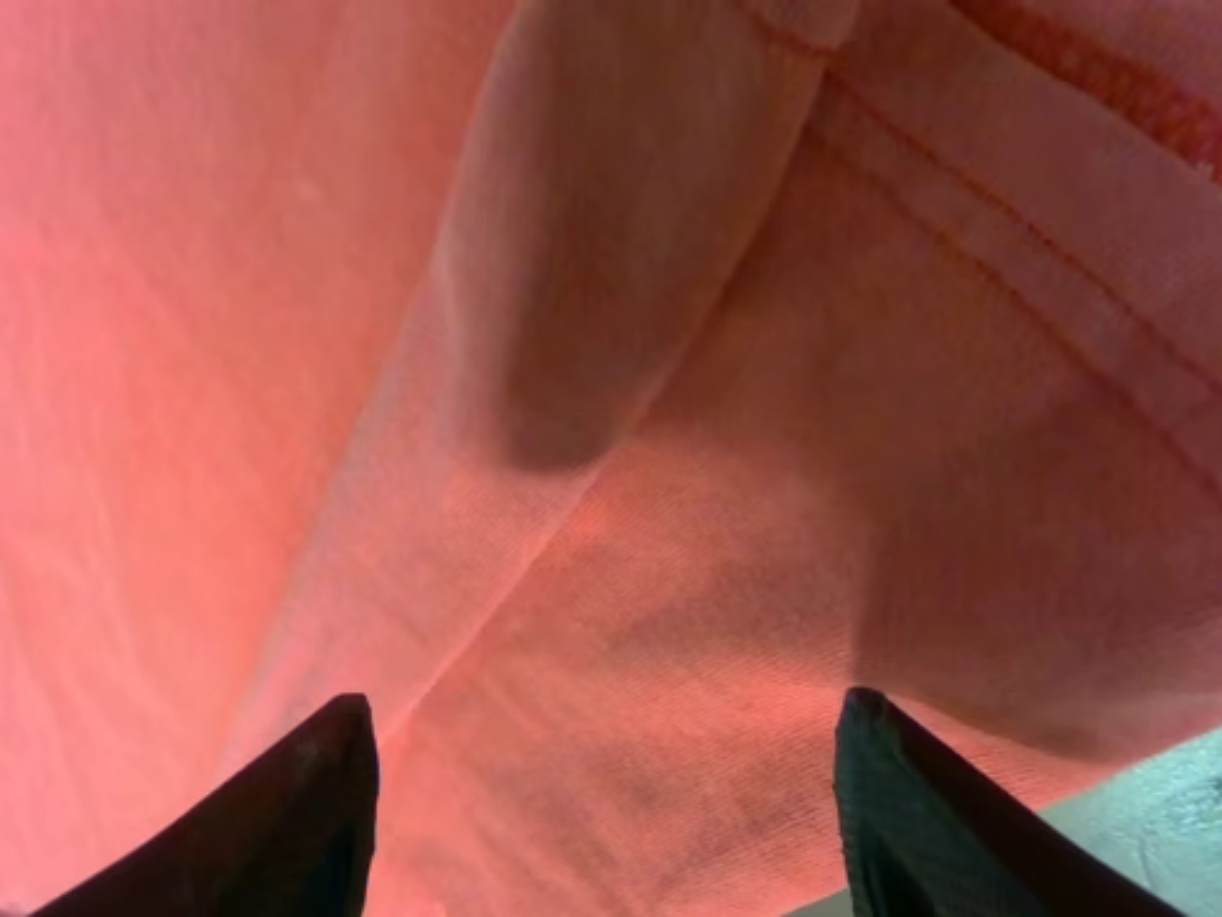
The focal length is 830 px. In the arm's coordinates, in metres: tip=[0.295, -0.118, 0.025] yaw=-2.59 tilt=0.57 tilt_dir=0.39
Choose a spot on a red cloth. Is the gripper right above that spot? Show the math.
Red cloth: pixel (556, 304)
Where the gripper would land: (732, 618)
Offset right in the image ≈ -0.023 m
Offset up in the image ≈ 0.046 m
Image right, in the arm's axes = (cos(yaw), sin(yaw)) = (cos(-2.59), sin(-2.59)) = (-0.852, -0.524)
Image up, in the arm's axes = (-sin(yaw), cos(yaw)) = (0.524, -0.852)
Move = offset right * image right + offset up * image up = -0.023 * (-0.852, -0.524) + 0.046 * (0.524, -0.852) = (0.044, -0.027) m
New position = tip + move = (0.295, -0.118) + (0.044, -0.027) = (0.339, -0.145) m
Length of the move = sqrt(0.044^2 + (-0.027)^2) = 0.052 m
Lined up (within 0.02 m)? 0.052 >= 0.02, so no
